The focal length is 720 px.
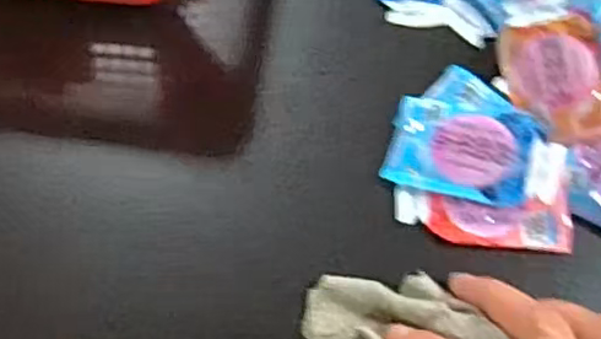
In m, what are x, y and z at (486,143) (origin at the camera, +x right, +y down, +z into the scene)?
(0.089, -0.013, 0.349)

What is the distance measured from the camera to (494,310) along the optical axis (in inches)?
12.17

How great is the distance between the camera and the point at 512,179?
0.344 metres

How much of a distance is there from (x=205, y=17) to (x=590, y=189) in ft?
0.710

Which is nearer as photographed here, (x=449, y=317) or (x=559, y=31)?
(x=449, y=317)

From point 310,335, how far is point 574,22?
20.4 cm

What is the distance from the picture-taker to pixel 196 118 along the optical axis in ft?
1.244

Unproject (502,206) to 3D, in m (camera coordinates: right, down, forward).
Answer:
(0.095, 0.017, 0.344)

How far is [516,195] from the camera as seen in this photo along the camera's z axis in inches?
13.52

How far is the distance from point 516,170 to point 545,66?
5.8 centimetres

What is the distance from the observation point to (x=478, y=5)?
38.3cm

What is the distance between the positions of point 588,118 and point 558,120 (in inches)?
0.53

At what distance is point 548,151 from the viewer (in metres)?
0.346

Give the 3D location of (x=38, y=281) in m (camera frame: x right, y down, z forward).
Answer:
(-0.140, 0.060, 0.381)

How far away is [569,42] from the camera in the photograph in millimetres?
360

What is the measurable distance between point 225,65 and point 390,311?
0.500 feet

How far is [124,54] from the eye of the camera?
1.253 feet

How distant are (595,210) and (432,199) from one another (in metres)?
0.076

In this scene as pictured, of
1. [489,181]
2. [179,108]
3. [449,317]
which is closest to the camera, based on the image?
[449,317]

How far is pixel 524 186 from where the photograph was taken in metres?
0.343

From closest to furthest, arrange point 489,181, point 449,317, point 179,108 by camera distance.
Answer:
point 449,317 < point 489,181 < point 179,108

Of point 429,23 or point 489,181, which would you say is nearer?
point 489,181
